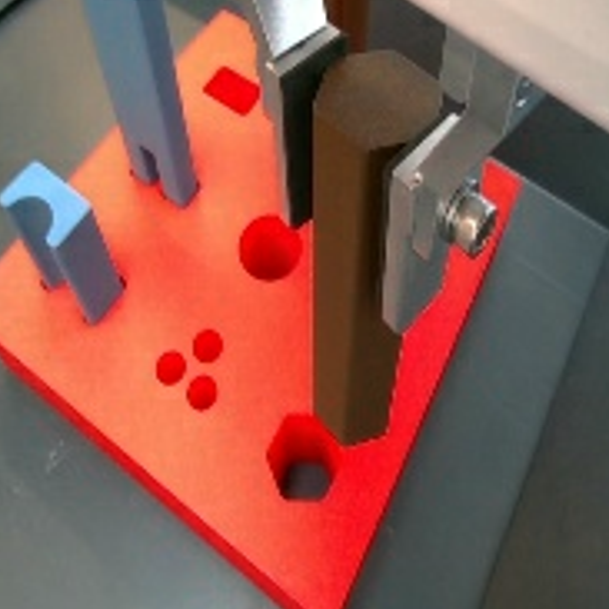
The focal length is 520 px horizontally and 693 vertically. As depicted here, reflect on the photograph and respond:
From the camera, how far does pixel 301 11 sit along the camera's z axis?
0.452 ft

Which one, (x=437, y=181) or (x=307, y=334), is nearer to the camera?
(x=437, y=181)

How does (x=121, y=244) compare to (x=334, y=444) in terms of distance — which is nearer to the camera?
(x=334, y=444)

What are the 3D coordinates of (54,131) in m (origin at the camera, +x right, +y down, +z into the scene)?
(-0.187, -0.097, 0.405)

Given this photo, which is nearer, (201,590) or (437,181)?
(437,181)

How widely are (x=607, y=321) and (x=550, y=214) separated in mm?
80

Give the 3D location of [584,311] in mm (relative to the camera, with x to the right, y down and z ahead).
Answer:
(188, 3, 338)

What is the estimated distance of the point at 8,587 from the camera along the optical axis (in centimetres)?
27.0

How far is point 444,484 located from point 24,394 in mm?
251

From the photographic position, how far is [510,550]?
0.264 metres

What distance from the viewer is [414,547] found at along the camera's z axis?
27.5 cm

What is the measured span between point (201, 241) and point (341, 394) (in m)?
0.151

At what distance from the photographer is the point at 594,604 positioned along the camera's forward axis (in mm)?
218

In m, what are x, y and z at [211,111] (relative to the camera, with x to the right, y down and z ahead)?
(-0.059, -0.092, 0.342)

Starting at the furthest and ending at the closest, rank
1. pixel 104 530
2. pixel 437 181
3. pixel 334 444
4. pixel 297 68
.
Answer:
pixel 104 530
pixel 334 444
pixel 297 68
pixel 437 181

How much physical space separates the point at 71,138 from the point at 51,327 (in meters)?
0.168

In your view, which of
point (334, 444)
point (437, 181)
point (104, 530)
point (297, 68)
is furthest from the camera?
point (104, 530)

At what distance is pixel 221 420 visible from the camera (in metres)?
0.254

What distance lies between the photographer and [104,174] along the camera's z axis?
12.61 inches

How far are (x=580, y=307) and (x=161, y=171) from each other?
274mm

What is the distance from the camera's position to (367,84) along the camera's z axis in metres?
0.134

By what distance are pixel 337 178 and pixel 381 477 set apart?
141mm

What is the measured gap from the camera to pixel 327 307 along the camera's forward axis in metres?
0.160
